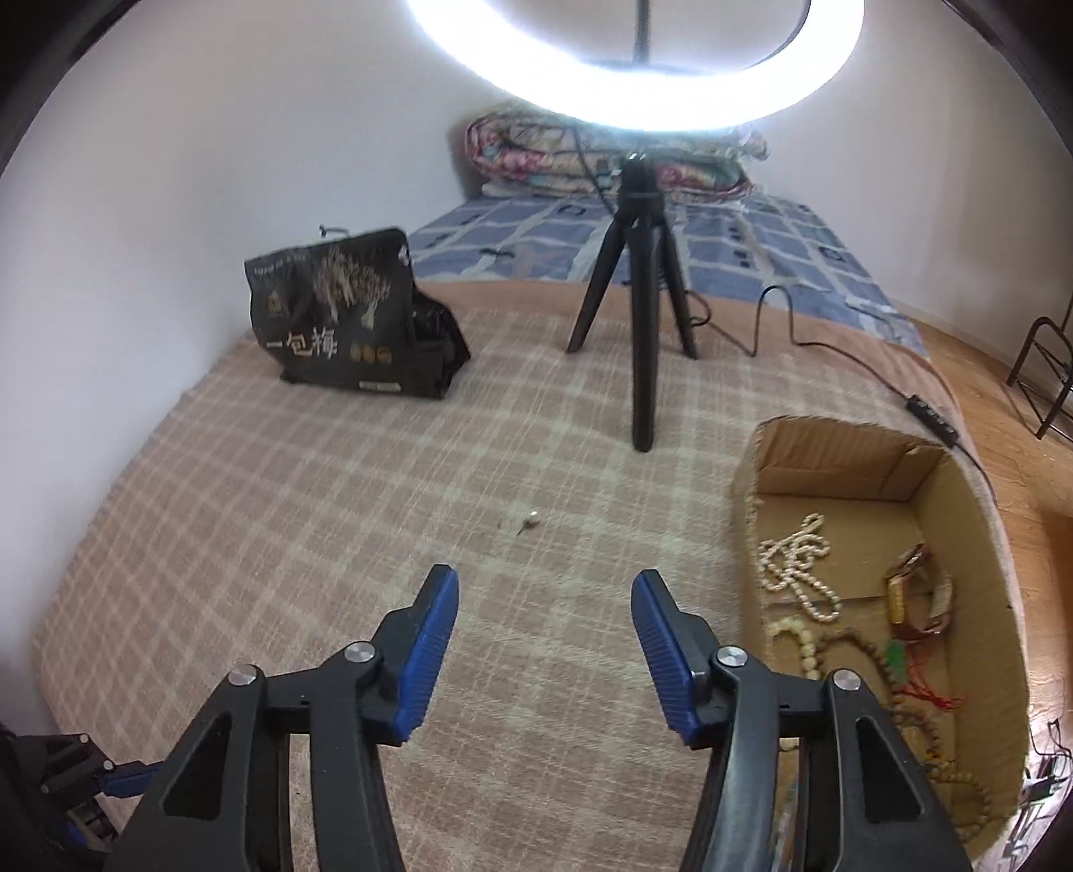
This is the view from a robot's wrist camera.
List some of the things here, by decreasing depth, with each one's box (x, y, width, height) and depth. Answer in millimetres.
black snack bag: [245, 229, 226, 170]; 313 mm
white pearl necklace: [758, 514, 83, 110]; 198 mm
white pearl necklace: [767, 618, 55, 134]; 179 mm

